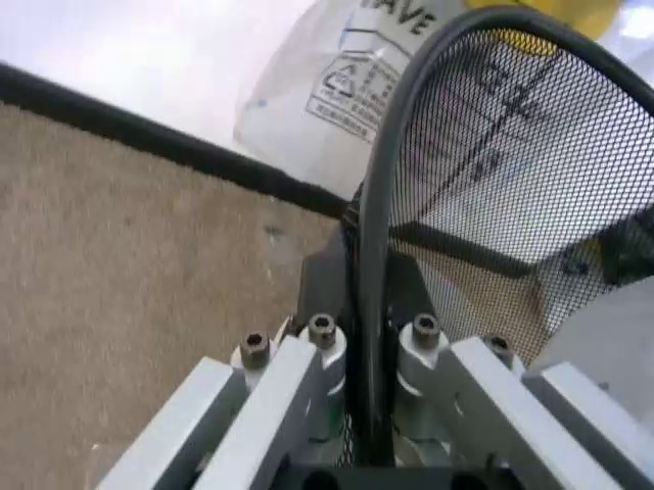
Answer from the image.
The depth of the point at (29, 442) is 13 in.
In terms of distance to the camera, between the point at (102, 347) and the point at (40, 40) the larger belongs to the point at (102, 347).
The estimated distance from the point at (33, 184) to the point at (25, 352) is 6 in.
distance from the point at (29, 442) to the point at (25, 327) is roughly 4 in
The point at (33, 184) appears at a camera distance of 16 in.
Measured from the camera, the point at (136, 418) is 15 in away.
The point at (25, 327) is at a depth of 15 in.
